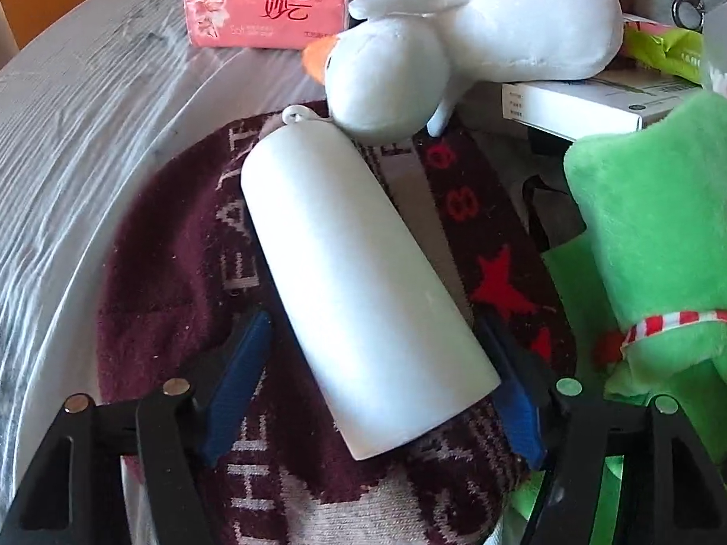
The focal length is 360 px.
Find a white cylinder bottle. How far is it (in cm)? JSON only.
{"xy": [358, 282], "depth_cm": 8.8}
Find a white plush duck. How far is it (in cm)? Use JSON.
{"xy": [465, 39], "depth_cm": 11.6}
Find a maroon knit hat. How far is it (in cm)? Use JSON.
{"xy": [181, 305], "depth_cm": 10.6}
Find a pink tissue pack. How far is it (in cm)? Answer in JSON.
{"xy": [269, 9], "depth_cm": 19.8}
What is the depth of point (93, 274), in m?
0.124
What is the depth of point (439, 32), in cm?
11.5
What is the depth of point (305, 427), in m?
0.094
